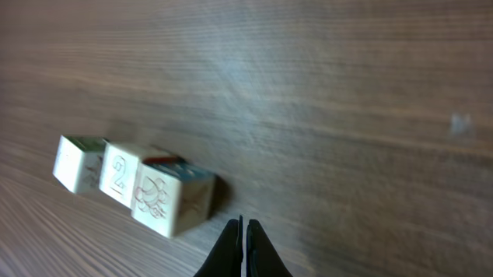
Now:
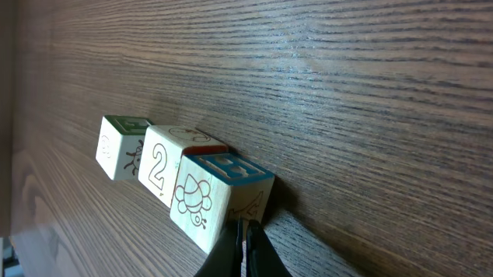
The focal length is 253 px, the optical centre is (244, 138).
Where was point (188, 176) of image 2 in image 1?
[145, 178]
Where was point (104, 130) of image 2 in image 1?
[63, 148]
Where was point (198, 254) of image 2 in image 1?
[153, 252]
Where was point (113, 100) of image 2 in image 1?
[69, 122]
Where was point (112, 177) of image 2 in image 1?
[72, 190]
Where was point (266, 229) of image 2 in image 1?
[208, 220]
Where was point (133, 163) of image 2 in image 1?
[91, 176]
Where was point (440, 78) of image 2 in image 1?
[309, 103]
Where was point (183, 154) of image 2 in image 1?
[139, 162]
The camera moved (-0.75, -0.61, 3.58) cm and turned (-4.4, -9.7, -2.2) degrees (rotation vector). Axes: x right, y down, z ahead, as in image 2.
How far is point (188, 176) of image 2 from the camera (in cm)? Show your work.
Same point in image 1: (145, 178)
Lens distortion: small
Corrected for the turn = (145, 178) rotated by (4.4, 9.7, 2.2) degrees = (191, 154)
Disparity in y = 154 − 176 = -22 px
Pixels from centre = 154 − 138 = 16 px
Depth = (focal length × move down − pixels from centre × move ahead) / disparity = (253 × (-0.61) − 16 × 3.58) / (-22) = (-154.33 − 57.28) / (-22) = -211.61 / (-22) = 9.6 cm
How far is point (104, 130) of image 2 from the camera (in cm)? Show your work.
Same point in image 1: (63, 148)
Lens distortion: small
Corrected for the turn = (63, 148) rotated by (4.4, 9.7, 2.2) degrees = (121, 123)
Disparity in x = 121 − 104 = 17 px
Pixels from centre = 121 − 244 = -123 px
Depth = (focal length × move right − pixels from centre × move ahead) / disparity = (253 × (-0.75) − (-123) × 3.58) / 17 = (-189.75 − (-440.34)) / 17 = 250.59 / 17 = 14.7 cm
